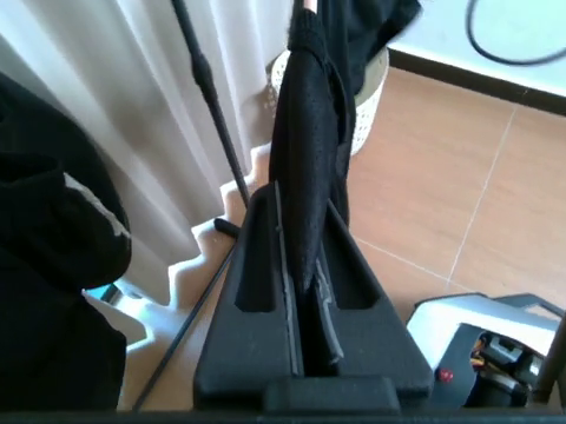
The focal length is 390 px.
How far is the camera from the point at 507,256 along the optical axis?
1.22 meters

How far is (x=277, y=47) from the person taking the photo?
1252 mm

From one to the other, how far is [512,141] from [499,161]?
0.341 feet

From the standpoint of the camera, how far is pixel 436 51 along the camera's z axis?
1530 mm

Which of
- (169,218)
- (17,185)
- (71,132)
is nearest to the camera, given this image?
(17,185)

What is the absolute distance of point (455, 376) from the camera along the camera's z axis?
0.91 metres

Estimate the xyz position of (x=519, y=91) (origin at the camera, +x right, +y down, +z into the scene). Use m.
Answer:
(0.870, -0.446, 1.450)

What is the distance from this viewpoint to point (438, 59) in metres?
1.54

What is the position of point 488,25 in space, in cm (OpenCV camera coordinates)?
(70.7, -64.4, 134.7)

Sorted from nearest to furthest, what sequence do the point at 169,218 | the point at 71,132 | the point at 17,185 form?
the point at 17,185, the point at 71,132, the point at 169,218

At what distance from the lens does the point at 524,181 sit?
1335 mm

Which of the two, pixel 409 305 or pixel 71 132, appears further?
pixel 409 305

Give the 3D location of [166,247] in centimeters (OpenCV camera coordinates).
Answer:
(-35.5, 11.0, 115.0)

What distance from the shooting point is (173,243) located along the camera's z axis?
1.15 metres

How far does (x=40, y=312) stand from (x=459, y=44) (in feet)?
5.22

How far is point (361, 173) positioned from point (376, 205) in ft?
0.46

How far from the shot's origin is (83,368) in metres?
0.47

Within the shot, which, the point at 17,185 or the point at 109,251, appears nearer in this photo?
the point at 17,185

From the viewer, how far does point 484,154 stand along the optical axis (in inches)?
55.14

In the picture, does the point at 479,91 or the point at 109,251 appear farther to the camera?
the point at 479,91

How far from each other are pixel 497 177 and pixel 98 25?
1.29 m

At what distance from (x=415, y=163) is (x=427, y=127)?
171mm

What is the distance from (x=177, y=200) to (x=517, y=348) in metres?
0.98
